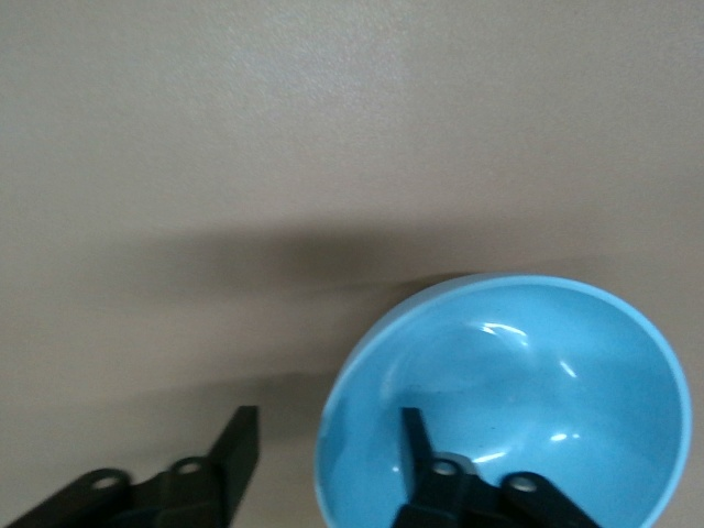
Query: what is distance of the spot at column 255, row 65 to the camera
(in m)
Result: Roughly 0.157m.
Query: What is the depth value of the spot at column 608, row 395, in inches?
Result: Its depth is about 6.5in.
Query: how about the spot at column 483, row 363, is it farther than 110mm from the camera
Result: Yes
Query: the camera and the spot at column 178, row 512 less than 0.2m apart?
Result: Yes
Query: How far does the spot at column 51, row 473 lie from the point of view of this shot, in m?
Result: The spot at column 51, row 473 sits about 0.195m away.
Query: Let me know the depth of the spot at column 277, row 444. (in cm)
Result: Depth: 19.7cm.
